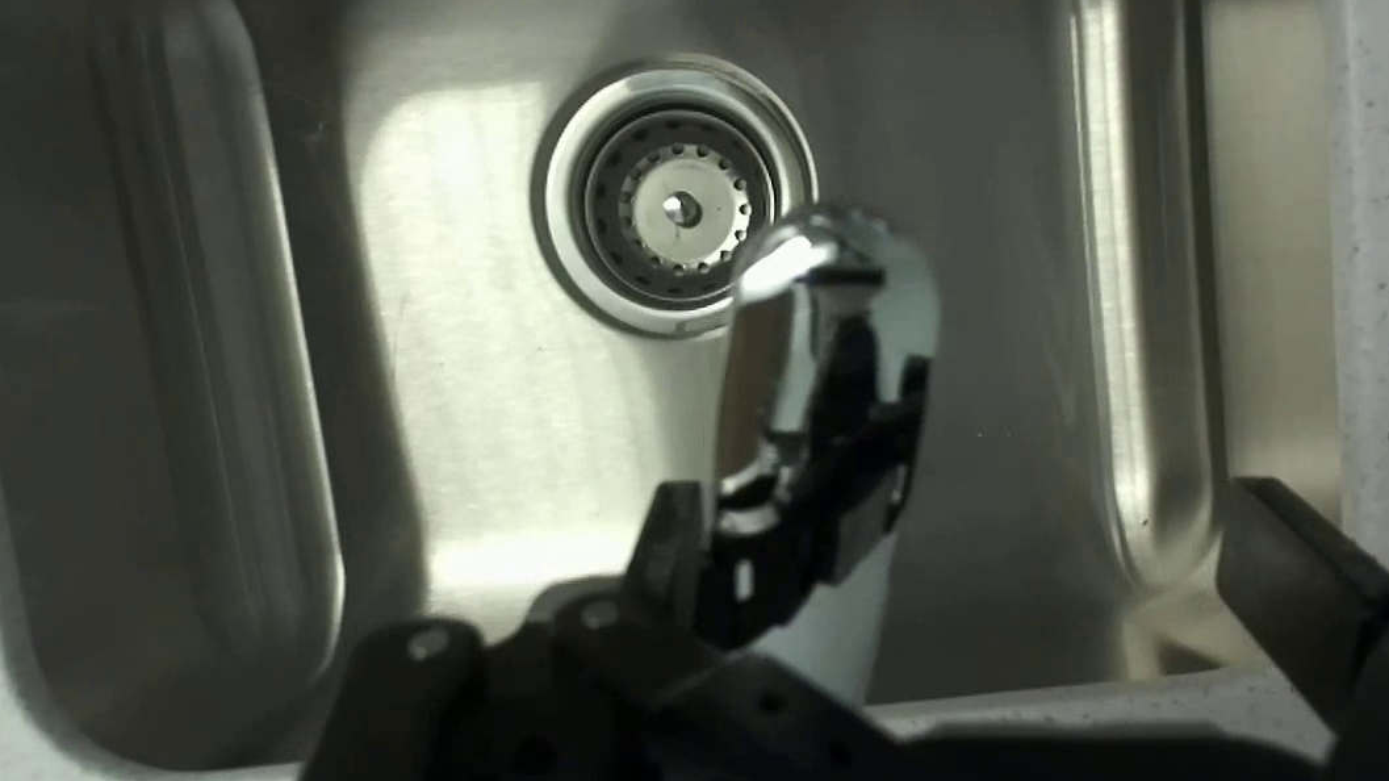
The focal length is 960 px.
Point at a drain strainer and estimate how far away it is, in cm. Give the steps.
Pixel: (677, 168)
Endpoints: (583, 301), (746, 75)
Apparent span = sqrt((746 - 583)^2 + (301 - 75)^2) = 279 px
True span: about 11.9 cm
Depth = focal length * true span / apparent span = 960 * 11.9 / 279 = 40.9 cm
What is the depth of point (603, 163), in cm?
41.9
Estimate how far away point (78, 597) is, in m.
0.304
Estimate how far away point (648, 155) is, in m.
0.424
